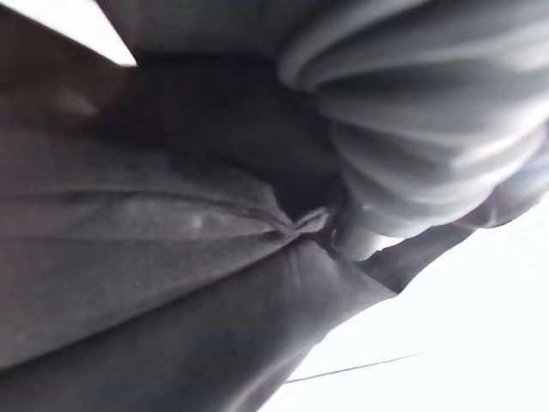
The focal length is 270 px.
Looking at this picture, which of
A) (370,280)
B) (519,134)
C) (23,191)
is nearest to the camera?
(519,134)

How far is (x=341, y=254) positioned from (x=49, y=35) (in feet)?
0.37

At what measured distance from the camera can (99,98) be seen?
0.08 m

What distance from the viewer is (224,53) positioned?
68 mm

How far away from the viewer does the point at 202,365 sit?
0.246 feet

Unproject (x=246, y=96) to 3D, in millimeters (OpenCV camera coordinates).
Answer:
(-10, -36, 76)

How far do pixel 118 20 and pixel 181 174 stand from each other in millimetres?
39

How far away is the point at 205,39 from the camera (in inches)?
2.52

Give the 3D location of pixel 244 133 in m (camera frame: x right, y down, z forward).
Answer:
(-0.011, -0.027, 0.081)

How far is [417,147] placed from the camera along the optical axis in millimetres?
51

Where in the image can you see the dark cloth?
(171, 257)

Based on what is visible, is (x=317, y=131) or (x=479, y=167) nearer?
(x=479, y=167)

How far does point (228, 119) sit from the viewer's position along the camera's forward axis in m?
0.08

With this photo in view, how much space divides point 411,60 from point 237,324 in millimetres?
78

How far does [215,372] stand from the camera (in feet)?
0.25

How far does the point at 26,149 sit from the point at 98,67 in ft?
0.11

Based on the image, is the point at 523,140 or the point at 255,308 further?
the point at 255,308

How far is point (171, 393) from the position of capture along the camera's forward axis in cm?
6.9
